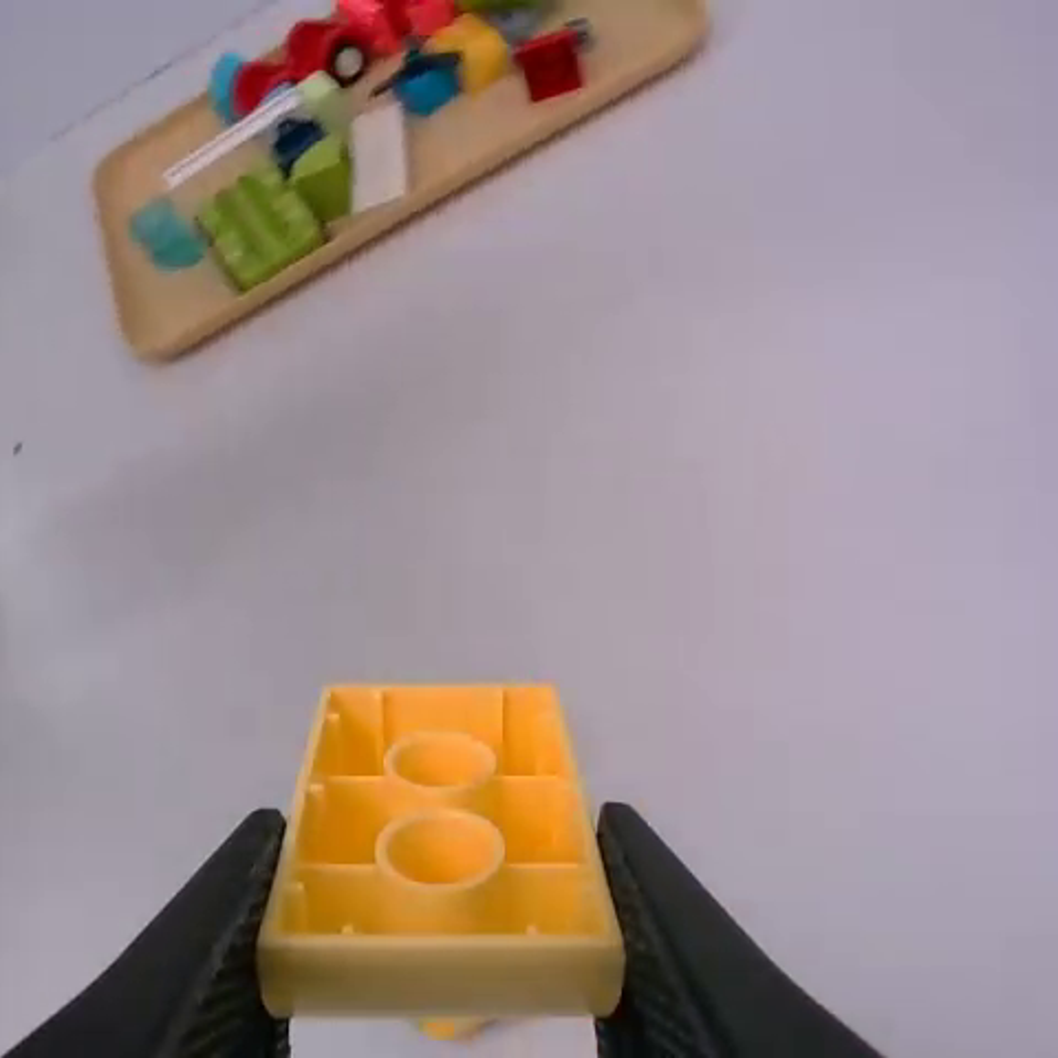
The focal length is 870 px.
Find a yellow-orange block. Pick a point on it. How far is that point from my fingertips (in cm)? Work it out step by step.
Where the fingertips would meet: pixel (445, 856), depth ≈ 9.5 cm
Yellow-orange block: pixel (439, 891), depth ≈ 8.0 cm
Ahead = object depth - fingertip depth = 8.0 - 9.5 = -1.5 cm
Right of the fingertips ≈ -0.1 cm
Down from the fingertips ≈ -0.2 cm
Total distance = sqrt(ahead^2 + right^2 + down^2) = sqrt((-1.5)^2 + (-0.1)^2 + (-0.2)^2) = 1.5 cm
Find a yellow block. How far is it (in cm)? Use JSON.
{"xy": [472, 38], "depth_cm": 52.2}
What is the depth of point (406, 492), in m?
0.38
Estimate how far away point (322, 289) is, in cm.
47.9
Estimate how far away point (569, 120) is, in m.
0.47
